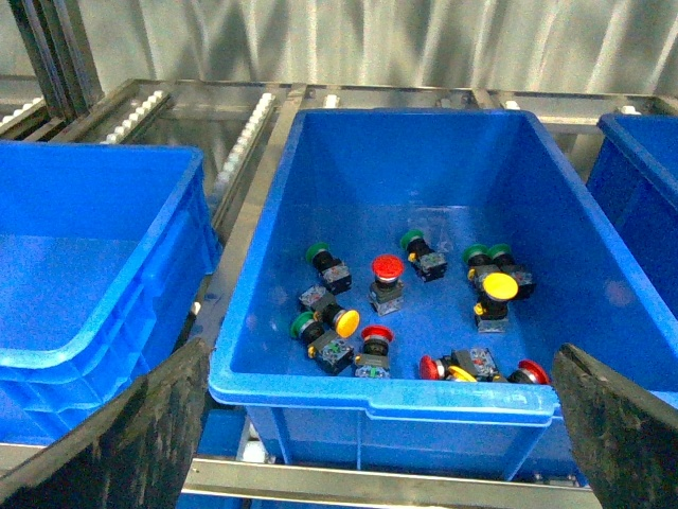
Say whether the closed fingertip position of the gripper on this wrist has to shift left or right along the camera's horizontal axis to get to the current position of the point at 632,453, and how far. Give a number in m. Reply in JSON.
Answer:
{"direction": "right", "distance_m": 0.044}

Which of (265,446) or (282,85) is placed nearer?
(265,446)

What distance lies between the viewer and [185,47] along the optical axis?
105.5 cm

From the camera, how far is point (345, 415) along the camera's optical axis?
1.056 ft

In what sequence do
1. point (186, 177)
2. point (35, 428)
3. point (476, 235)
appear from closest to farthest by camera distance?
point (35, 428), point (186, 177), point (476, 235)

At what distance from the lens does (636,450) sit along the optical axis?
0.075 metres

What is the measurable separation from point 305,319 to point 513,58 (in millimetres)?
876

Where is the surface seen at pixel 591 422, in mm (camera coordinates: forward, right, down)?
(85, 51, 33)

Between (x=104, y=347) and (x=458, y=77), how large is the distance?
39.31 inches

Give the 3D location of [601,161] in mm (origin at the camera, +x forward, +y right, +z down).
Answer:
(625, 391, -147)

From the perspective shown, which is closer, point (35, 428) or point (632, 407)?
point (632, 407)

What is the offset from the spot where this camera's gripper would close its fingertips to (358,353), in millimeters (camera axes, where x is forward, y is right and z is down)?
(374, 14, 83)

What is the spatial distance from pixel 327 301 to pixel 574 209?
30.2 cm

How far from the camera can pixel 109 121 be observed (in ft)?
3.250

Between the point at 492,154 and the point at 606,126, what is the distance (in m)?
0.157

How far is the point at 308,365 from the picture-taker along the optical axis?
1.625ft

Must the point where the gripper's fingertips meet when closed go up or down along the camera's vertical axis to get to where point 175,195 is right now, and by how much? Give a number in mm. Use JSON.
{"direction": "up", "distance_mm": 91}

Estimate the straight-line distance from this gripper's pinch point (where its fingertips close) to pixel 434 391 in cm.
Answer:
20.4

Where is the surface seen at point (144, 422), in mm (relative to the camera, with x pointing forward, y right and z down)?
(72, -33, 28)

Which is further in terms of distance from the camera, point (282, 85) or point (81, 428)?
point (282, 85)

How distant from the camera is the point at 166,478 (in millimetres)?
81

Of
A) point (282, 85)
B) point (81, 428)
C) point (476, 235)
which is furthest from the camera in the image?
point (282, 85)

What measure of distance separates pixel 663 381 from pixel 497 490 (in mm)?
160

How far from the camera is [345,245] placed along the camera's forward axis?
0.665 m

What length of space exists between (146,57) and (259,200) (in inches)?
25.80

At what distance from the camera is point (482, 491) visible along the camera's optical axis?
36.5 centimetres

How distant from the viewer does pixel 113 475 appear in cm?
6.5
